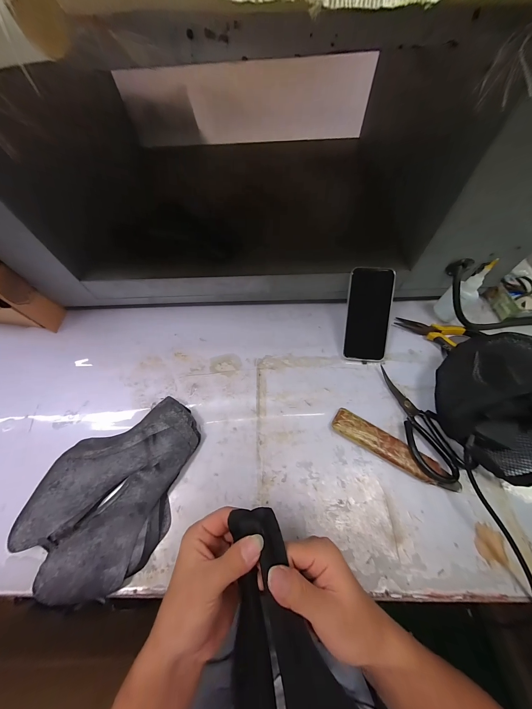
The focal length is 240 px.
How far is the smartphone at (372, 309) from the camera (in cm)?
44.2
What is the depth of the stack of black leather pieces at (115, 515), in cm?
35.8
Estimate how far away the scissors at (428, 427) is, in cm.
38.4
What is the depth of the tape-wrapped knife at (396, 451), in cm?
36.8
